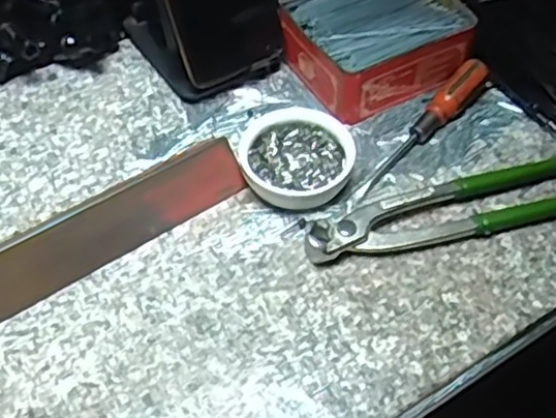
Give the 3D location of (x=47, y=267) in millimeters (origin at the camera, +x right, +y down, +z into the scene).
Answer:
(-131, 33, 412)

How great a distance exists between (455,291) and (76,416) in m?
0.22

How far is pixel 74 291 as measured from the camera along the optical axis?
0.41m

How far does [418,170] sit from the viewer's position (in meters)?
0.47

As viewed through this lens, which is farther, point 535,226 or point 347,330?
point 535,226

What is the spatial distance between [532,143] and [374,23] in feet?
0.47

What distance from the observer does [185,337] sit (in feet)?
1.30

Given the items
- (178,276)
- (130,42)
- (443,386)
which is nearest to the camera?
(443,386)

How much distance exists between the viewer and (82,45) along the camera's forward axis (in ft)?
1.67

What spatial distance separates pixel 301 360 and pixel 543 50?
30.3cm

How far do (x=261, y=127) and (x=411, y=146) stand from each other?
10.4 cm

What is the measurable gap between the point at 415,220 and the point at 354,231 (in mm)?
48

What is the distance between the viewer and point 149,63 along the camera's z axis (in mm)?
541

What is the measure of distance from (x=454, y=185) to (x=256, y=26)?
0.602ft

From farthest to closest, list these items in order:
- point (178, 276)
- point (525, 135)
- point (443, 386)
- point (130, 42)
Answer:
point (130, 42), point (525, 135), point (178, 276), point (443, 386)

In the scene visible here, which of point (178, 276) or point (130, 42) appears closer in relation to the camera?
point (178, 276)

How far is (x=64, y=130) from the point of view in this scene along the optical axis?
0.50 metres

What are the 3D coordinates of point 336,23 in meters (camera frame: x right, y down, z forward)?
(0.043, -0.136, 0.509)

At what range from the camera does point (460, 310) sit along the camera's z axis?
1.328 feet

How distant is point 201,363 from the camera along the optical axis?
38.6 cm

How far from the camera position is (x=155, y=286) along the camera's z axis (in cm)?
41.7

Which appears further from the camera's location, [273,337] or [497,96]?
[497,96]

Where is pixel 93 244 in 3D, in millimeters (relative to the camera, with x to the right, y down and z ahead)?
(-108, 21, 422)
